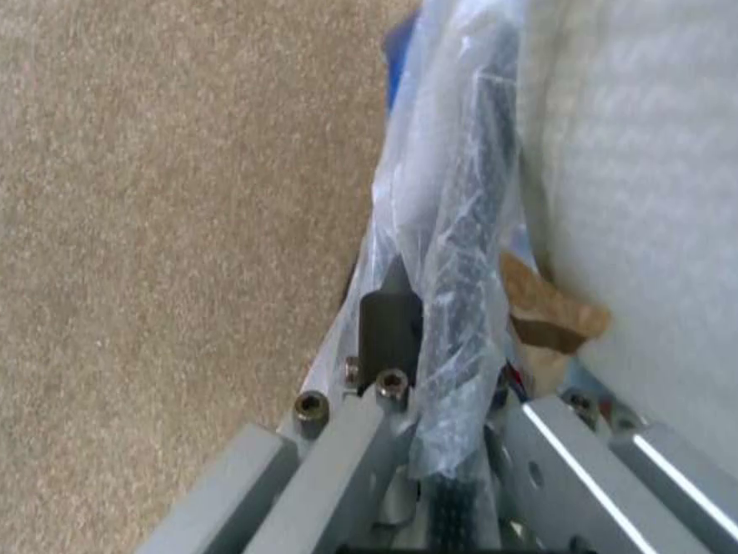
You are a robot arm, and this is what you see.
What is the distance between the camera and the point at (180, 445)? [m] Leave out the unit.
0.348

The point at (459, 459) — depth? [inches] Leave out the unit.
3.7

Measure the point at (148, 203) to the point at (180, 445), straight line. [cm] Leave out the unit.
15.5

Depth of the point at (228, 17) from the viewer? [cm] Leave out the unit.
34.8

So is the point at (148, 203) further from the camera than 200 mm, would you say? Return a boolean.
true

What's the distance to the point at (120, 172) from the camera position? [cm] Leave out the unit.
33.0

